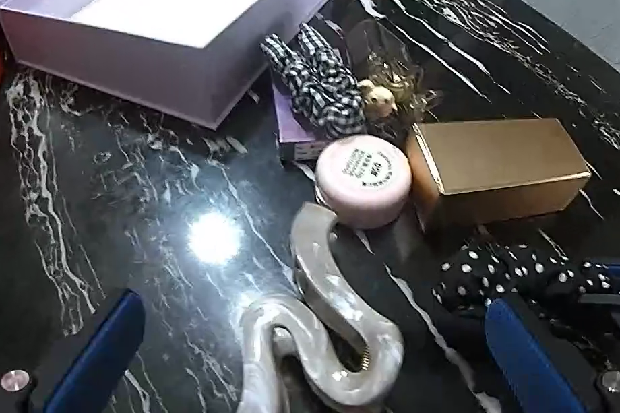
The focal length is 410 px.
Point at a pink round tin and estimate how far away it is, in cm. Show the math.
Position in the image: (364, 178)
Opposite edges: (315, 182), (412, 182)
Size in the image = 412 − 315 = 97 px
Physical size ≈ 4.8 cm
Depth = focal length × physical size ÷ size in the image = 410 × 4.8 ÷ 97 = 20.3 cm
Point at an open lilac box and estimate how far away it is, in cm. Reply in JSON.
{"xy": [178, 13], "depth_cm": 33.4}
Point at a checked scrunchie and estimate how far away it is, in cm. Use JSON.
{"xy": [317, 83], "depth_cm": 22.0}
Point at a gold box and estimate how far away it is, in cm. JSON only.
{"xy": [499, 171], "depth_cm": 19.1}
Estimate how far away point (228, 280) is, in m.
0.189
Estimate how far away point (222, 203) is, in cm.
21.6
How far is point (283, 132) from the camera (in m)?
0.228
